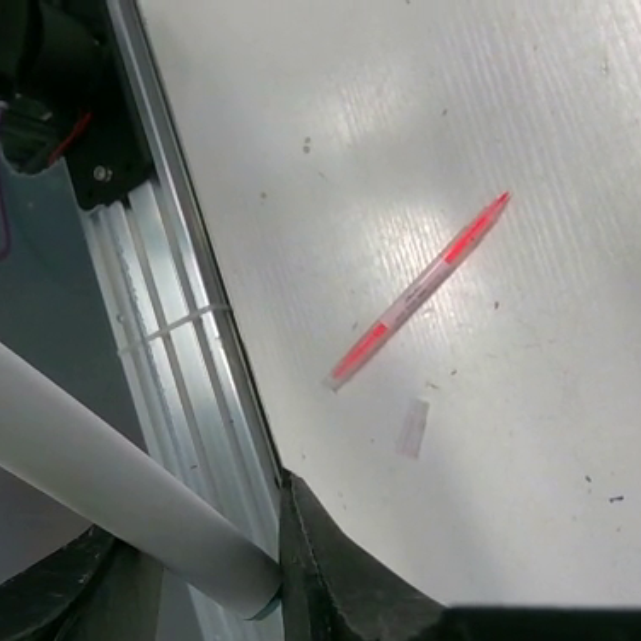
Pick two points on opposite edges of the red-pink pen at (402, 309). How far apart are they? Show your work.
Physical size ≈ 14.4 cm
Opposite edges: (330, 386), (509, 196)
Size in the image = sqrt((509 - 330)^2 + (386 - 196)^2) = 261 px
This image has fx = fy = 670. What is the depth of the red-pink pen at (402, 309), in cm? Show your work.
Depth = focal length * physical size / size in the image = 670 * 14.4 / 261 = 37.0 cm
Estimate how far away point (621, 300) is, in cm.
32.5
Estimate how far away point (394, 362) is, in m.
0.39
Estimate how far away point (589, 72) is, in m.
0.32
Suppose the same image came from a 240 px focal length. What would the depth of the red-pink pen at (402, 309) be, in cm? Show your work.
Depth = focal length * physical size / size in the image = 240 * 14.4 / 261 = 13.2 cm
